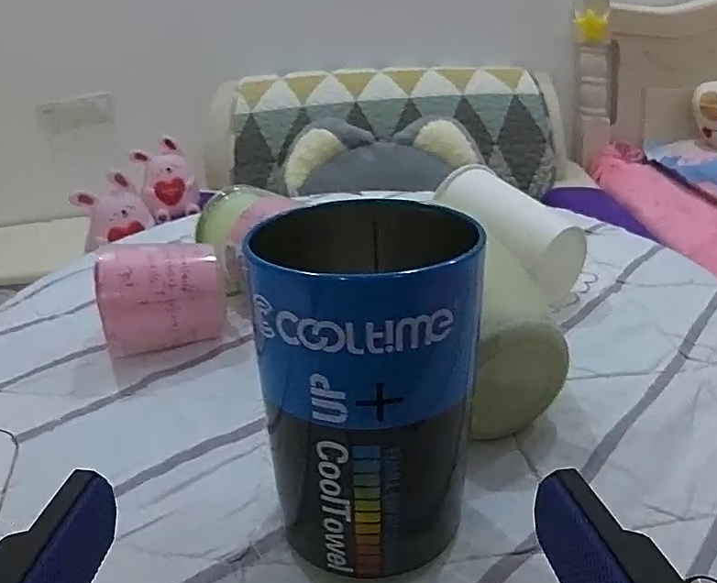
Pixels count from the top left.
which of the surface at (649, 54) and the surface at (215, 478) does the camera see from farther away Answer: the surface at (649, 54)
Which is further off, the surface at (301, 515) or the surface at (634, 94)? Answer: the surface at (634, 94)
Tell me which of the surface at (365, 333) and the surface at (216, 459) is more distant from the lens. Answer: the surface at (216, 459)
